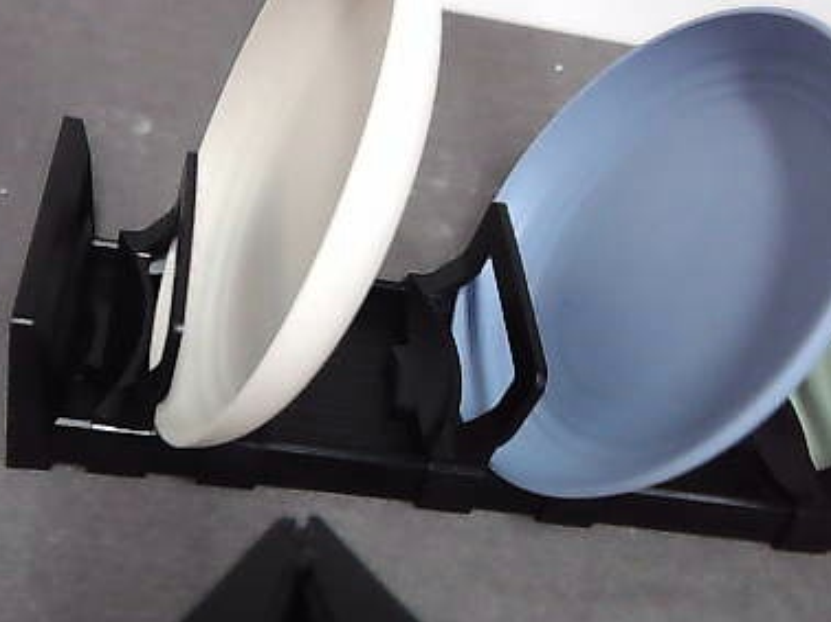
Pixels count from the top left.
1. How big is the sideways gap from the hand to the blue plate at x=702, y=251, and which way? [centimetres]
Right by 15.4 centimetres.
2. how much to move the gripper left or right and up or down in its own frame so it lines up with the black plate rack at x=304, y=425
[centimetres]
Right by 0.2 centimetres, then down by 10.5 centimetres.
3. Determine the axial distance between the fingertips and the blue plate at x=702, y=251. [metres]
About 0.268 metres.
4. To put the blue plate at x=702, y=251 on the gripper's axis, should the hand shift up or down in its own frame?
Down.
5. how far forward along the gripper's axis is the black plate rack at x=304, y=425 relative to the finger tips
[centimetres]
About 27.5 centimetres.
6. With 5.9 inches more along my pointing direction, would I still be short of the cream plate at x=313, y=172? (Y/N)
Y.
